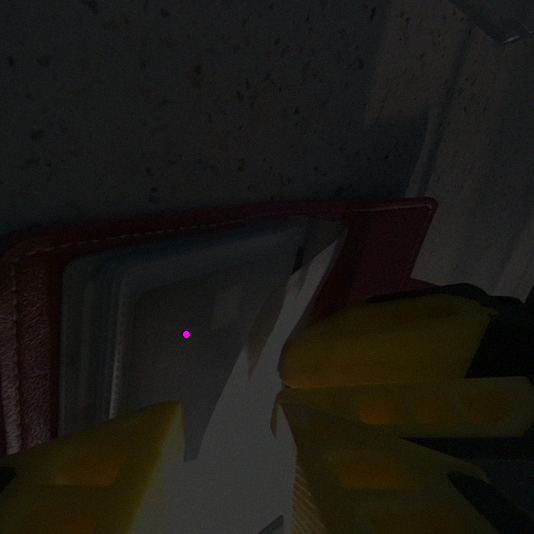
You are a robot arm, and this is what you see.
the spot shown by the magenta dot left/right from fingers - 1 cm to the left
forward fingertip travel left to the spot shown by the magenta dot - 1 cm
